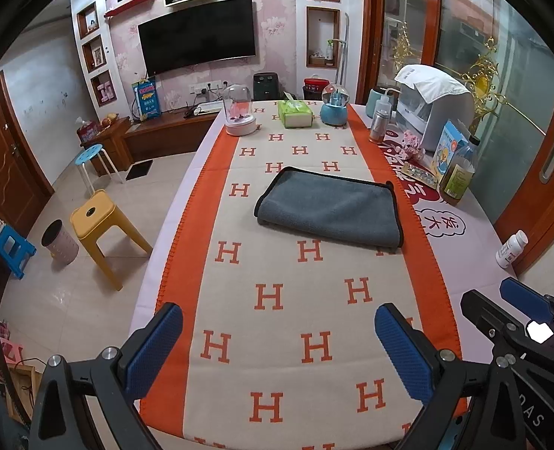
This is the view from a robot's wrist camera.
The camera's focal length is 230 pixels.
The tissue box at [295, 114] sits 70.0 cm from the camera.
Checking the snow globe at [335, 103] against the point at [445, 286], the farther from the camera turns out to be the snow globe at [335, 103].
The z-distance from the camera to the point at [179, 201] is 51.3 cm.
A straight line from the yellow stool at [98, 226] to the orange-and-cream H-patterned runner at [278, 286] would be 107.7 cm long.
